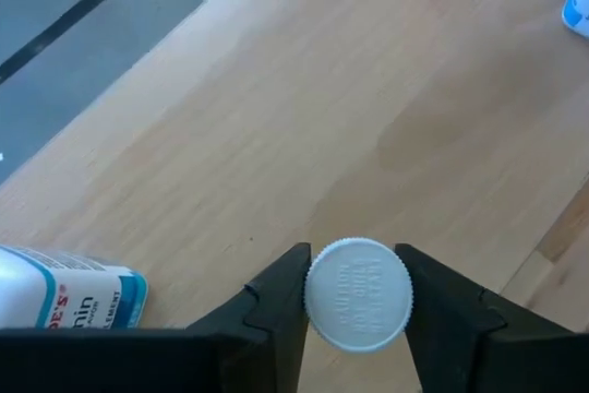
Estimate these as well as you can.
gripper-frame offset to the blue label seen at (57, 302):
left 3.4 inches, down 0.2 inches and back 0.5 inches
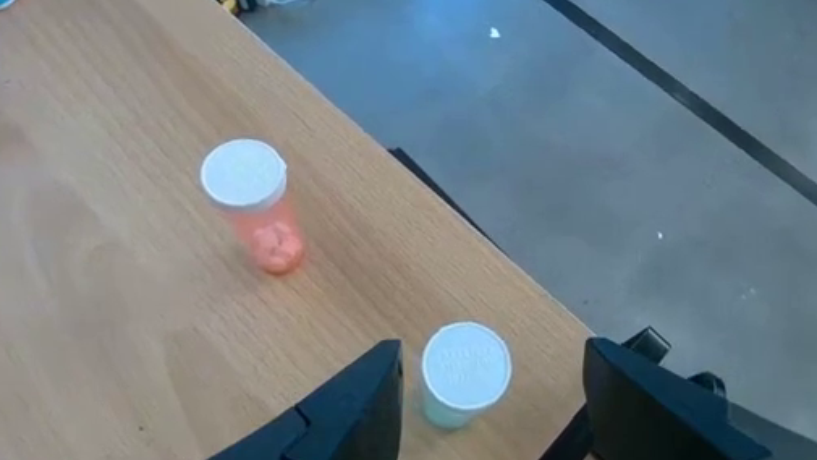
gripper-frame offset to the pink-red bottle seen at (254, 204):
left 2.9 inches, up 0.6 inches and forward 2.7 inches
